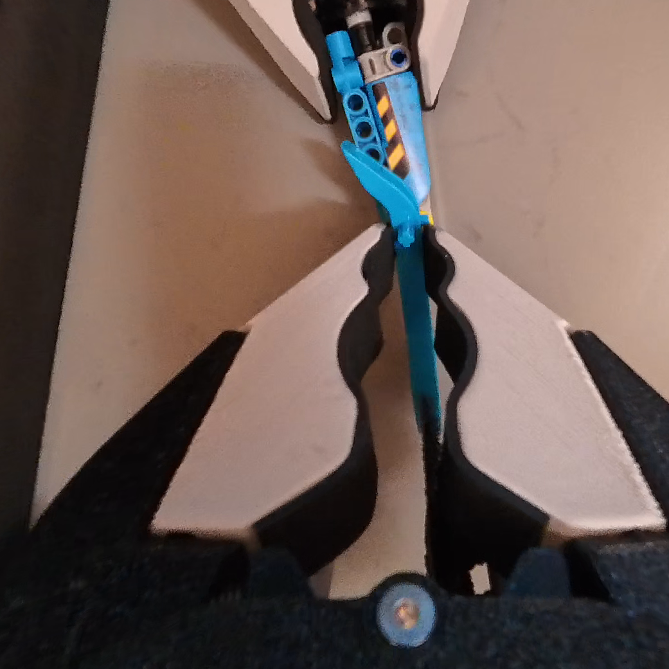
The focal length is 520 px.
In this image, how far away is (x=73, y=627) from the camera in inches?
2.46

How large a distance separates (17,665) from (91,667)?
0.010 metres

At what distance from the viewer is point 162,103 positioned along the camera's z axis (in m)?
0.196

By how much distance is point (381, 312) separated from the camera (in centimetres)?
19.3

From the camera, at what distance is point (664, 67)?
13.8cm

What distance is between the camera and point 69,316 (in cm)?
24.0

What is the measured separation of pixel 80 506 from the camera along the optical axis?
0.244 ft

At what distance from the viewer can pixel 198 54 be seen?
18.6 cm

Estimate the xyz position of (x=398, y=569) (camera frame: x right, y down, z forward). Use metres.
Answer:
(0.030, 0.096, 0.226)

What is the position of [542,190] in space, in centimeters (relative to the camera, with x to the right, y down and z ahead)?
(7.1, -4.9, 16.1)

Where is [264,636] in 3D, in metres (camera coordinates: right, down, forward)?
(-0.006, 0.028, 0.055)

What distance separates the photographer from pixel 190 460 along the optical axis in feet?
0.255

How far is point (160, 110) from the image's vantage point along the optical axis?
198 millimetres
